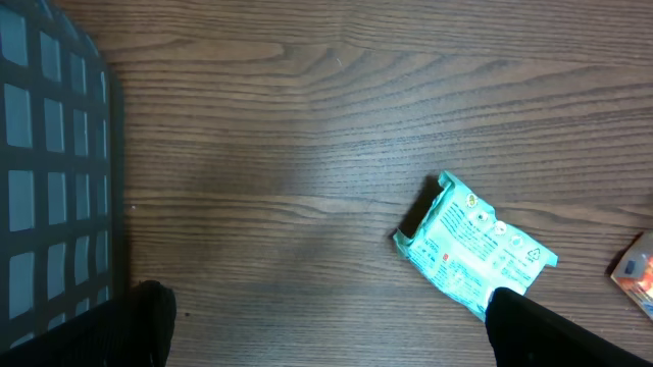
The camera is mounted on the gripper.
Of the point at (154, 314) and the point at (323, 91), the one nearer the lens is the point at (154, 314).
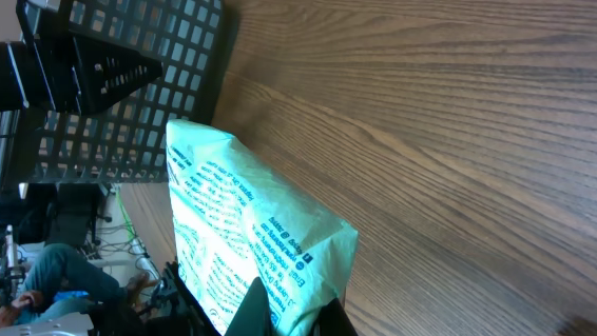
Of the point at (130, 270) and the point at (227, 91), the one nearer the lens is the point at (227, 91).
